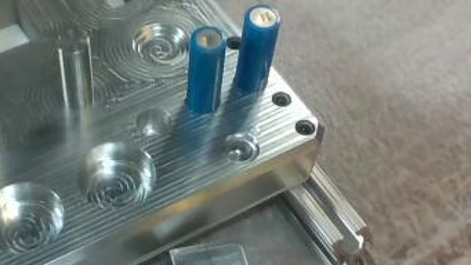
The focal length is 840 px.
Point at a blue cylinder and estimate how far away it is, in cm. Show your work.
Location: (261, 20)
Endpoints: (240, 46), (273, 51)
Size in the image = sqrt((273 - 240)^2 + (51 - 46)^2) = 33 px
True size ≈ 1.7 cm
Depth = focal length * true size / size in the image = 840 * 1.7 / 33 = 43.3 cm
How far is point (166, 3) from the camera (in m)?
0.49
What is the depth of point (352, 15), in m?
0.56
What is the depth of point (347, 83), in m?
0.53
